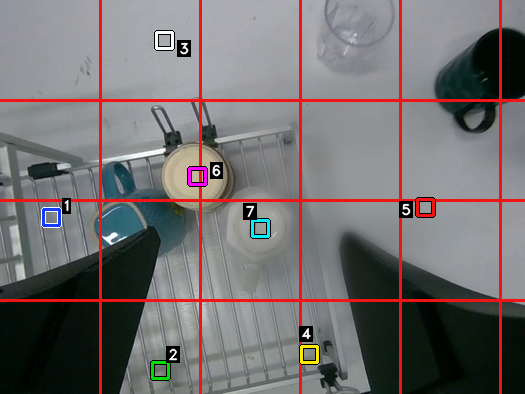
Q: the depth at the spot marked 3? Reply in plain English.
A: The spot marked 3 lies at roughly 448 mm from the camera.
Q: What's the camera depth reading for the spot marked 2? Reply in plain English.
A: The spot marked 2 appears at a camera distance of 435 mm.
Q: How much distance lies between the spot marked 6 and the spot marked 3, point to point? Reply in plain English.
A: Between the spot marked 6 and the spot marked 3, the distance is 253 mm.
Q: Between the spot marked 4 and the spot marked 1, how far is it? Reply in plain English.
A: Between the spot marked 1 and the spot marked 4, the distance is 402 mm.
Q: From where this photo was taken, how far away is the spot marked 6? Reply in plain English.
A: The range from the camera to the spot marked 6 is 314 mm.
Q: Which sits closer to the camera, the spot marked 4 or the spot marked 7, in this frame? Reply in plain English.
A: Of the spot marked 7 and the spot marked 4, the one nearer the lens is the spot marked 7.
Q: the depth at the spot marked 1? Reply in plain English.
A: The z-distance from the camera to the spot marked 1 is 434 mm.
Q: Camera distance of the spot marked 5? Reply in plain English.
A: In camera coordinates, the spot marked 5 has a depth of 460 mm.
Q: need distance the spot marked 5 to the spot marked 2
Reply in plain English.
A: The Euclidean distance from the spot marked 5 to the spot marked 2 measures 437 mm.
